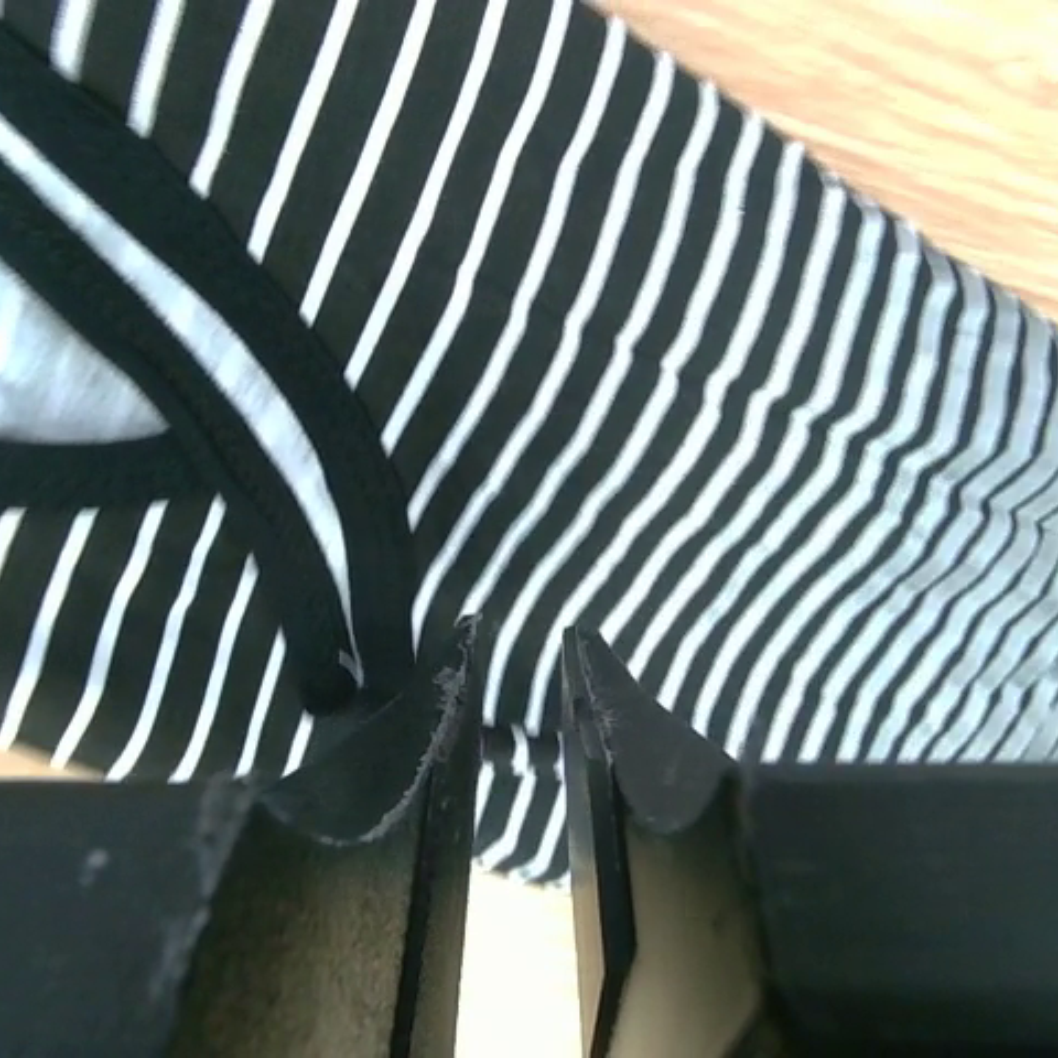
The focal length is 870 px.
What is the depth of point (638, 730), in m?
0.10
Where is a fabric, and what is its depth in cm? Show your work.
Location: (468, 296)
Endpoints: (332, 698), (743, 111)
Size in pixels = sqrt((743 - 332)^2 + (698 - 111)^2) = 717 px
Real size ≈ 13.0 cm
Distance from the camera = focal length * real size / size in pixels = 870 * 13.0 / 717 = 15.8 cm
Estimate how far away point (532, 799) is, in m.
0.19
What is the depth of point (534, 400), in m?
0.15
